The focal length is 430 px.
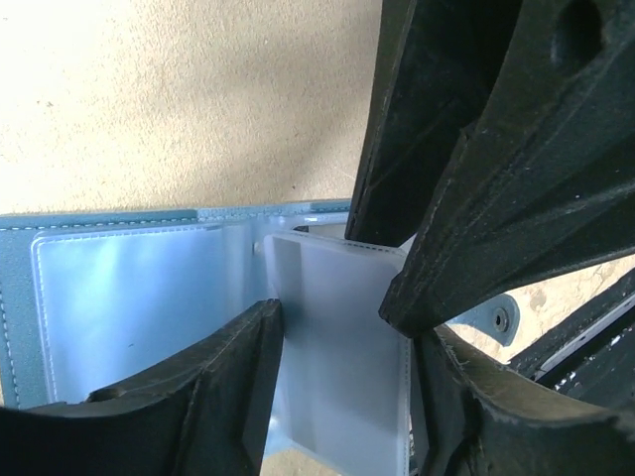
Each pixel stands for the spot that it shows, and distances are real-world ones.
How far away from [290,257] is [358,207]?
0.03 metres

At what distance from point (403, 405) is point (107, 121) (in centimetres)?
12.6

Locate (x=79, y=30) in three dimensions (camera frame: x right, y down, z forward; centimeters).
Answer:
(-7.0, -6.2, 13.5)

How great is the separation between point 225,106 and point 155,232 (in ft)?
0.16

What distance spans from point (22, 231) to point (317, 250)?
0.293 feet

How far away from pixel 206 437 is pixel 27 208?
0.321 ft

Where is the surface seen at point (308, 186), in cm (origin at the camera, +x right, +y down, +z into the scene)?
(-0.3, -2.0, 16.9)

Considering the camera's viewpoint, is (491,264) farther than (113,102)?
No

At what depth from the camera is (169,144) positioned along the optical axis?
0.488 feet

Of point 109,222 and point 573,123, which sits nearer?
point 573,123

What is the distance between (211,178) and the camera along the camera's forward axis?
155 millimetres

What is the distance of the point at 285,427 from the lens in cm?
16.6

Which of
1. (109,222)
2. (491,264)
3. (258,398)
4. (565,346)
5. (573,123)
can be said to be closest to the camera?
(573,123)

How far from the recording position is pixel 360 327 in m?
0.13

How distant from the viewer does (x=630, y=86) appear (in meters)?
0.07

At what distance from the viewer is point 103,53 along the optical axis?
13.8cm

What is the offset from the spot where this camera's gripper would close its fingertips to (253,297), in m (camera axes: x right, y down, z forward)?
(-0.033, -0.003, 0.018)

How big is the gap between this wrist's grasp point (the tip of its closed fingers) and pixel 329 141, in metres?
0.07

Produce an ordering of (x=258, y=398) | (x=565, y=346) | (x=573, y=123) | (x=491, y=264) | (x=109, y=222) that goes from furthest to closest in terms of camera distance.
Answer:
(x=565, y=346), (x=109, y=222), (x=258, y=398), (x=491, y=264), (x=573, y=123)

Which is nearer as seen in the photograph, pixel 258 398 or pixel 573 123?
pixel 573 123

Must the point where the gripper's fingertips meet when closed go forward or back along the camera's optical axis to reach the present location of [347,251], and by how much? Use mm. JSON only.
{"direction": "back", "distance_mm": 25}

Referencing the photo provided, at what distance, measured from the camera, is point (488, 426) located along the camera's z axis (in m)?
0.06

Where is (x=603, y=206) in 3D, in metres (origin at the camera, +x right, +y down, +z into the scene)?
(0.059, -0.006, 0.082)

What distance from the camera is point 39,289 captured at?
14.2 centimetres

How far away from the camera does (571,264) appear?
0.09m

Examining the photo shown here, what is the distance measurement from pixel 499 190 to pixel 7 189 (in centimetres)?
13.8

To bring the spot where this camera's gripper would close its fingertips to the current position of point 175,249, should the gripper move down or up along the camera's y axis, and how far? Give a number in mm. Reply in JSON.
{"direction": "up", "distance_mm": 21}
